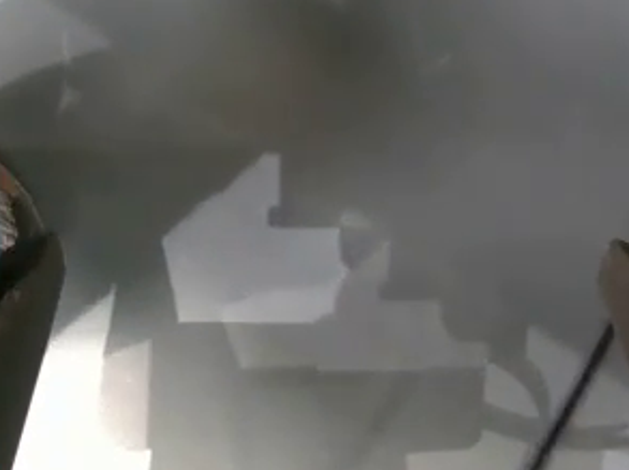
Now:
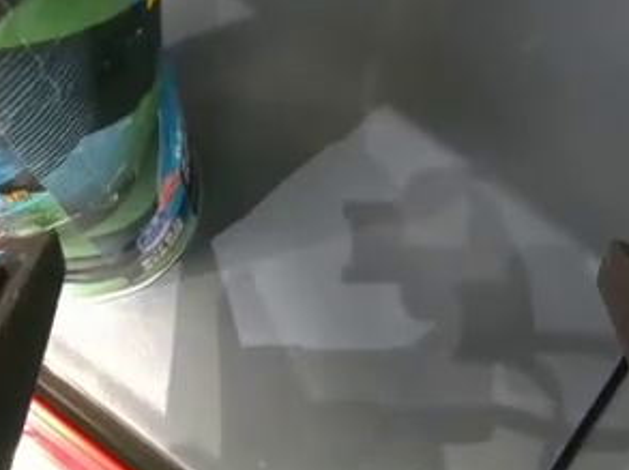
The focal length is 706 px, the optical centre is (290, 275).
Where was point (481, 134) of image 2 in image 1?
[385, 176]
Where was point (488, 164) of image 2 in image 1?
[394, 212]
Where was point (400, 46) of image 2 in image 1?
[286, 73]
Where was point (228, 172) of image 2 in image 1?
[86, 243]
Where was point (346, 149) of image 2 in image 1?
[227, 204]
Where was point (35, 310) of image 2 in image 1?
on the gripper
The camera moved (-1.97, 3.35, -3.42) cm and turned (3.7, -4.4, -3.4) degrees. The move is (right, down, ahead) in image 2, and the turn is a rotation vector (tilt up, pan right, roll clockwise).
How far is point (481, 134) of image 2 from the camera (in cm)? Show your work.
In image 1: (385, 176)
Lens distortion: small
With the camera's turn undone = (385, 176) rotated by (-3.7, 4.4, 3.4) degrees = (444, 229)
Shift in y = 229 - 134 = 95 px
Pixels from centre = 229 - 275 = -46 px
Depth = (focal length * move down - pixels from centre * move ahead) / shift = (706 * 3.35 - (-46) * (-3.42)) / 95 = (2365.1 - 157.32) / 95 = 2207.78 / 95 = 23.2 cm
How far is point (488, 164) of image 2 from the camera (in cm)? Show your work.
In image 1: (394, 212)
Lens distortion: small
With the camera's turn undone = (394, 212) rotated by (-3.7, 4.4, 3.4) degrees = (452, 265)
Shift in y = 265 - 164 = 101 px
Pixels from centre = 265 - 275 = -10 px
Depth = (focal length * move down - pixels from centre * move ahead) / shift = (706 * 3.35 - (-10) * (-3.42)) / 101 = (2365.1 - 34.2) / 101 = 2330.9 / 101 = 23.1 cm
